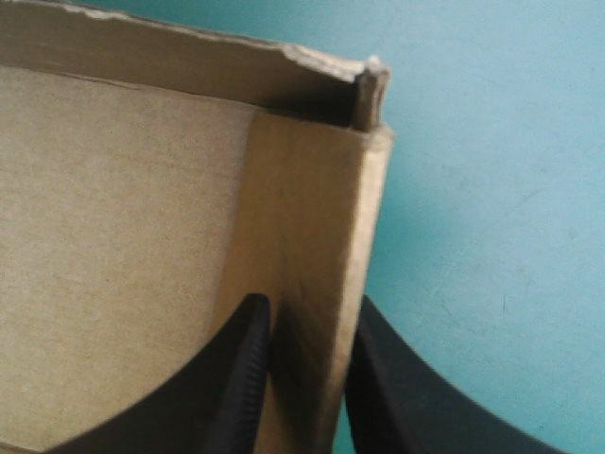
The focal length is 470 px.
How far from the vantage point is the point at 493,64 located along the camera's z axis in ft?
0.558

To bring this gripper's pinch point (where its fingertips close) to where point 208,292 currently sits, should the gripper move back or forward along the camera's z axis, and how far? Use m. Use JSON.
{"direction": "forward", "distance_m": 0.065}

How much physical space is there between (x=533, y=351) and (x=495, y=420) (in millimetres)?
134

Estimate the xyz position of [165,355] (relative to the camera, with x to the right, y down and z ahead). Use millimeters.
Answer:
(-56, 62, 194)

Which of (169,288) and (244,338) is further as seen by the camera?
(169,288)

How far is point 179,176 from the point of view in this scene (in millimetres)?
171

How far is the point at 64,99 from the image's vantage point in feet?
0.557

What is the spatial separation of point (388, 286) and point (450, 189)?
0.045 meters

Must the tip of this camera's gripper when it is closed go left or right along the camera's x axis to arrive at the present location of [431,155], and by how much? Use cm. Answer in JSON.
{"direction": "right", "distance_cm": 4.8}

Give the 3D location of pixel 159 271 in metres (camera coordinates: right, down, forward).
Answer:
(-0.057, 0.027, 0.188)

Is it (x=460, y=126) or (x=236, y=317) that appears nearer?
(x=236, y=317)

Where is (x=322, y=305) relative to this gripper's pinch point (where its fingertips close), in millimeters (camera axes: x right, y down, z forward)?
(3, -12, -31)

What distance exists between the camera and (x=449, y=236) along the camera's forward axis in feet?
0.596

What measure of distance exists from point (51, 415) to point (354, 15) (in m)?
0.209

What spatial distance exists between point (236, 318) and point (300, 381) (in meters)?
0.019

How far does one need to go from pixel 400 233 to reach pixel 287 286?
0.276 ft

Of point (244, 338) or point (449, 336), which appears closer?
point (244, 338)

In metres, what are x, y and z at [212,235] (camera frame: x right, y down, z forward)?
(-0.034, 0.011, 0.178)

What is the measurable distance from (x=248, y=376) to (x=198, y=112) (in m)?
0.102

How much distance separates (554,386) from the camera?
0.186 m

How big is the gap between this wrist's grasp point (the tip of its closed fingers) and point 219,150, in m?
0.074

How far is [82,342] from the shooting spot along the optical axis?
0.197 metres

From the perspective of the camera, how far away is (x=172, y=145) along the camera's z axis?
0.547ft

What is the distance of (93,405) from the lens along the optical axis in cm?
20.2

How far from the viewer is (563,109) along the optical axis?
16.9cm
